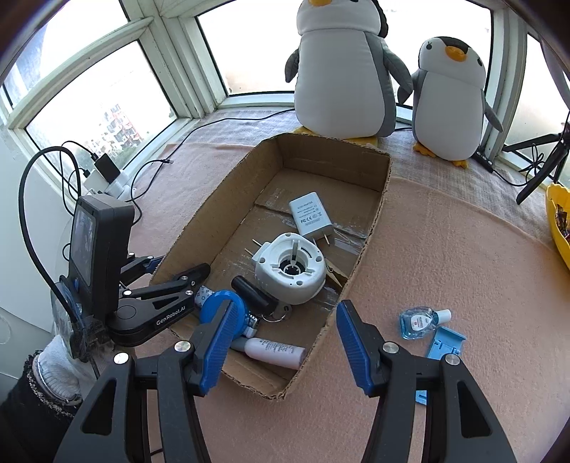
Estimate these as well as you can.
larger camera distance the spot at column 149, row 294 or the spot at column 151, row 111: the spot at column 151, row 111
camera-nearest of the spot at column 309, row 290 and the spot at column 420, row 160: the spot at column 309, row 290
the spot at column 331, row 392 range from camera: 17 cm
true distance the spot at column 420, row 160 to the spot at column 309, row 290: 29 cm
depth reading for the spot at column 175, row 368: 6 cm
